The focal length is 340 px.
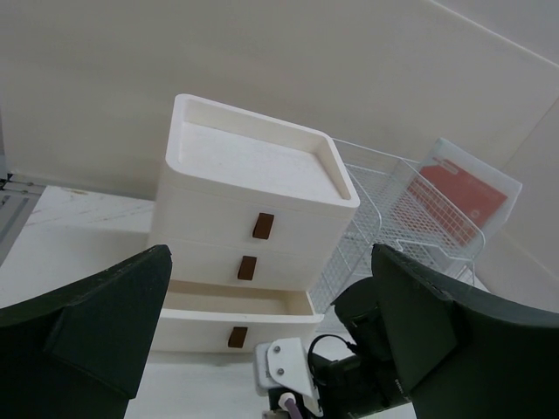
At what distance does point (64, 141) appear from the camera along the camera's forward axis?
2.153 feet

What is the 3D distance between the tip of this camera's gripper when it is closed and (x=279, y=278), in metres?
0.384

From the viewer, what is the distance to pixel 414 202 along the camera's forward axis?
0.792 metres

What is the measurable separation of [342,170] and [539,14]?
588 millimetres

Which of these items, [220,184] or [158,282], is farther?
[220,184]

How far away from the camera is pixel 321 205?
0.454 meters

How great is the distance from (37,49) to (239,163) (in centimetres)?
40.9

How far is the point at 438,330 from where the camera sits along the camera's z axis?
0.275 feet

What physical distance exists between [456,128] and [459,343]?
88.2 centimetres

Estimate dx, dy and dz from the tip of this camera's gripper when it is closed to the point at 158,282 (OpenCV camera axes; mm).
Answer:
(-43, 11, -15)

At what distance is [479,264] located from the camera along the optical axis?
3.222 ft

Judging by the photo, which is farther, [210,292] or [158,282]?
[210,292]

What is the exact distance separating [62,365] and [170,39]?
632 mm

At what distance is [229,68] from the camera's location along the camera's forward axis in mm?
639

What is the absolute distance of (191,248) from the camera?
0.452 metres

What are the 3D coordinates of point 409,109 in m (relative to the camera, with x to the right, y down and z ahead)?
(0.289, -0.238, 0.772)

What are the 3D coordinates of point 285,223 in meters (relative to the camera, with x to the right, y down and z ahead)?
(0.004, 0.011, 0.459)

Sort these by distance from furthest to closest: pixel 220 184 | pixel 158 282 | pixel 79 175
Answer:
pixel 79 175
pixel 220 184
pixel 158 282

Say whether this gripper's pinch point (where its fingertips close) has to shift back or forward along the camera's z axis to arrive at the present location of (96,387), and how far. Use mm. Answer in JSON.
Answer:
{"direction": "back", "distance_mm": 59}

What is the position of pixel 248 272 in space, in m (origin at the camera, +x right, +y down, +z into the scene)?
(-0.048, 0.084, 0.493)

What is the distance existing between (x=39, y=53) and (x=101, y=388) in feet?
2.198

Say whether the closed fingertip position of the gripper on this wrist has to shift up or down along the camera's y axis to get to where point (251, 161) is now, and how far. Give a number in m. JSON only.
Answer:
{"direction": "up", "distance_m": 0.092}

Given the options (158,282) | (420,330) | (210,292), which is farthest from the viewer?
(210,292)

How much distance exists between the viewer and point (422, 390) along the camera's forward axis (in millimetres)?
95

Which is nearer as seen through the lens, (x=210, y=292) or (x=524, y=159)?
(x=210, y=292)

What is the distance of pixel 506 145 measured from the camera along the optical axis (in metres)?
0.896

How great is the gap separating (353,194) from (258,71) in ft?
1.073
